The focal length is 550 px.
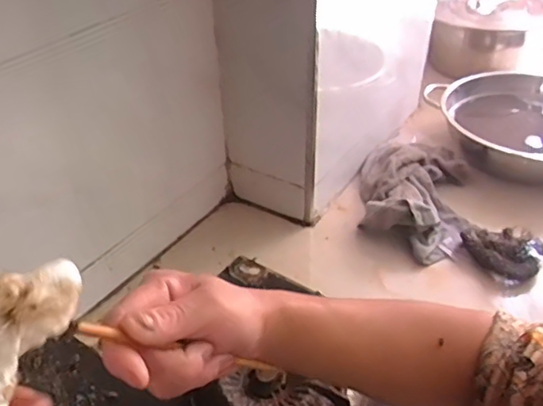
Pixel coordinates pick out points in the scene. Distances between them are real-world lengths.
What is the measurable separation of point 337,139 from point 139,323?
2.563ft

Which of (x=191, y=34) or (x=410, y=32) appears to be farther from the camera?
(x=410, y=32)

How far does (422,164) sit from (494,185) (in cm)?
15.8

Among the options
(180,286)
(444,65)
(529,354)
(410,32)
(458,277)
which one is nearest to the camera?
(180,286)

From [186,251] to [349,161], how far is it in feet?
1.199

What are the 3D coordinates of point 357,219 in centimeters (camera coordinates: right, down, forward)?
(14.5, 2.7, 93.5)

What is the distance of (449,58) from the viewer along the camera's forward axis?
1.368m

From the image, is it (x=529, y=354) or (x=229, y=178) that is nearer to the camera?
(x=529, y=354)

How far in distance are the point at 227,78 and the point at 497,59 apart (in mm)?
785

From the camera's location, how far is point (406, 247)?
855 mm

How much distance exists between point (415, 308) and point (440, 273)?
47.1 centimetres

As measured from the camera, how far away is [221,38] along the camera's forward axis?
0.806 meters

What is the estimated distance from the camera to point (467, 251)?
851 millimetres

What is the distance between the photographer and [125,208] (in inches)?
30.52

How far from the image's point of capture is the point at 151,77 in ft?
2.437

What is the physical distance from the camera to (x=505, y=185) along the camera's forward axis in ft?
3.355

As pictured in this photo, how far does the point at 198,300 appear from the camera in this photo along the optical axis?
0.976 ft

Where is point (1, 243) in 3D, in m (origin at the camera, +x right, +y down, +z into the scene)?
(-0.298, 0.044, 0.611)

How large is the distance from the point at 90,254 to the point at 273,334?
1.535 ft

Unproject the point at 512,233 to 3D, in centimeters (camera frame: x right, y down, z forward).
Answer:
(37.2, 4.7, 85.5)

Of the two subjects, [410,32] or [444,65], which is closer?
[410,32]

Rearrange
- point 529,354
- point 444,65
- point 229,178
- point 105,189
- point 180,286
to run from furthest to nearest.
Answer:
point 444,65, point 229,178, point 105,189, point 529,354, point 180,286

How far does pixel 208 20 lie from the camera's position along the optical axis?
0.787 m
